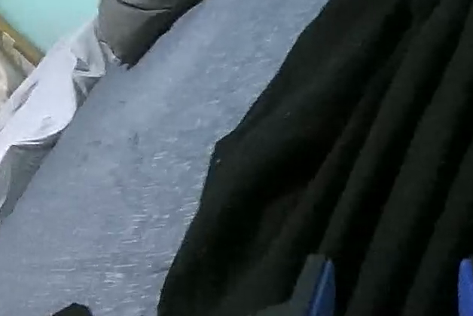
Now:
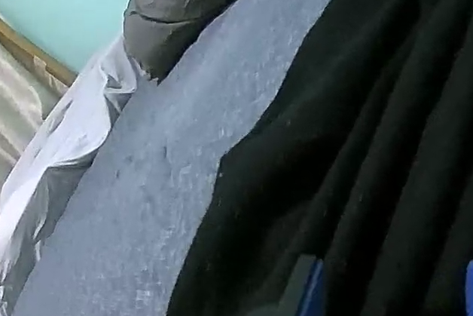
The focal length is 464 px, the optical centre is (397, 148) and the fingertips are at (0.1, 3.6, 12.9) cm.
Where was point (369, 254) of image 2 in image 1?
[359, 248]
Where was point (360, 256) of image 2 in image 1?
[350, 249]
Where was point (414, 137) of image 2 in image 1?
[404, 141]
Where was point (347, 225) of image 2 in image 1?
[340, 220]
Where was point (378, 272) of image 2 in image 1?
[367, 264]
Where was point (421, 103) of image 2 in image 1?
[412, 109]
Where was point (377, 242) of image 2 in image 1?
[367, 236]
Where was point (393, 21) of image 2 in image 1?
[385, 29]
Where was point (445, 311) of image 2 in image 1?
[429, 298]
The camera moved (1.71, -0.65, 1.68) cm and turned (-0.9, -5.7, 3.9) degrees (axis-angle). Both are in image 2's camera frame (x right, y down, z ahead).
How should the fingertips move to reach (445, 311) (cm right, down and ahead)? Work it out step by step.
Same point in image 1: (429, 298)
Lens distortion: small
Without the rotation = (429, 298) rotated by (0.9, 5.7, -3.9) degrees = (486, 288)
Parallax in x = 486 − 445 = 41 px
Pixels from centre = 486 − 397 = 89 px
Depth = (focal length × move right − pixels from centre × move ahead) ÷ parallax = (464 × 1.71 − 89 × 1.68) ÷ 41 = (793.44 − 149.52) ÷ 41 = 643.92 ÷ 41 = 15.7 cm
Right of the camera ≈ 1.7 cm
Down from the camera ≈ 5.8 cm
From the fingertips = (right, down, depth) − fingertips = (1.7, 5.8, 15.7) − (0.1, 3.6, 12.9) = (1.6, 2.2, 2.8) cm
Between the fingers? no
